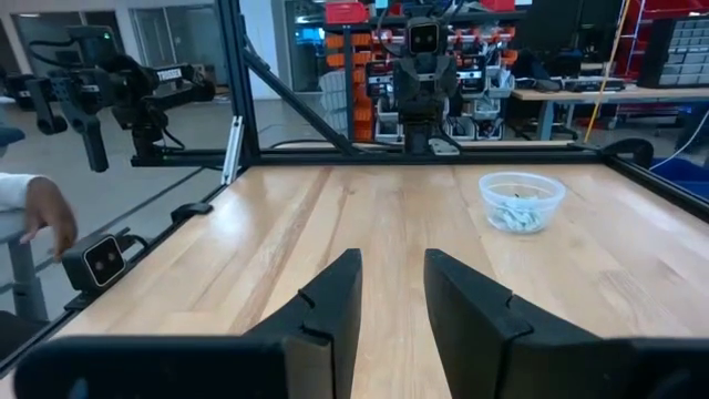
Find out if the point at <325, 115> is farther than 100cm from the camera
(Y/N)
Y.
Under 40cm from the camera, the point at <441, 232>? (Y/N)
N.
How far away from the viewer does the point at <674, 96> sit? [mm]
2055mm.
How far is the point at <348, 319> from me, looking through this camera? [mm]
73mm.
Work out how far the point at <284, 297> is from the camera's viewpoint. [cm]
36.8cm.
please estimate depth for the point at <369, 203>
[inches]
22.7in.
